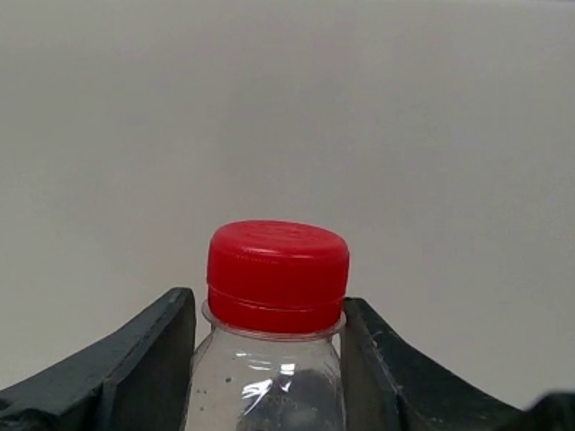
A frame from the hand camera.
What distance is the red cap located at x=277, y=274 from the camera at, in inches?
Roughly 5.3 in from the viewpoint.
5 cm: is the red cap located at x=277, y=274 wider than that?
no
